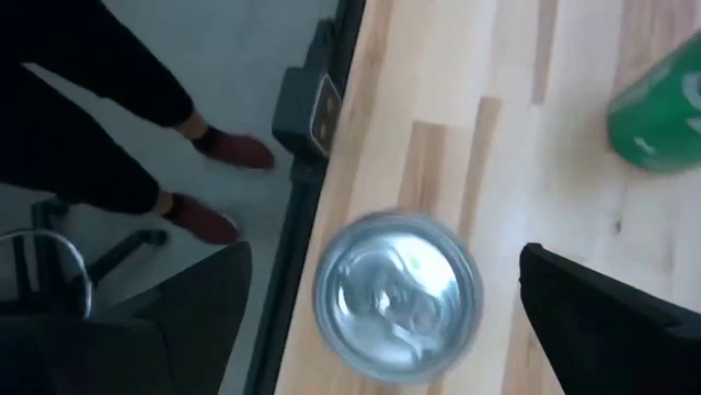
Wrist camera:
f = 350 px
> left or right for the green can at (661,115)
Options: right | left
right
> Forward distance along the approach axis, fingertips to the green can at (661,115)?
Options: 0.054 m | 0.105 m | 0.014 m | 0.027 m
0.105 m
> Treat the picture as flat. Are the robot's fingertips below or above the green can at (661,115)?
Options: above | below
below
